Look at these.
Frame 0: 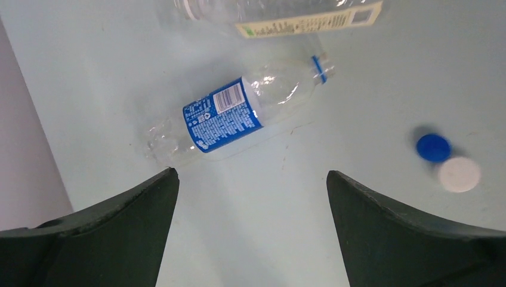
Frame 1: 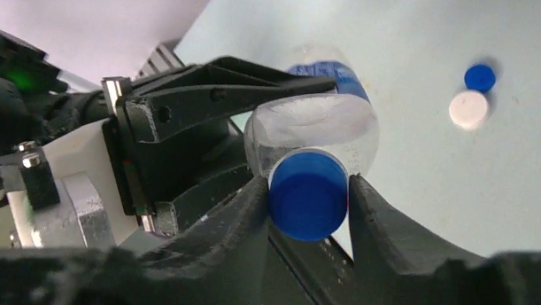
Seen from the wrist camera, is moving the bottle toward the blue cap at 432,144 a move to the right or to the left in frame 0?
right
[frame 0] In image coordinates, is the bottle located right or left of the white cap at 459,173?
left
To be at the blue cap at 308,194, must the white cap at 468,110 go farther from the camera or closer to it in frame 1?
closer
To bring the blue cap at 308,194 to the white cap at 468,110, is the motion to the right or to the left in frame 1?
right
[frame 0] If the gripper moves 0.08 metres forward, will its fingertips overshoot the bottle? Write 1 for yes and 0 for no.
0
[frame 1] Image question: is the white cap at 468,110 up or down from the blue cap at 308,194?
up
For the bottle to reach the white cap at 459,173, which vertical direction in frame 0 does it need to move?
down
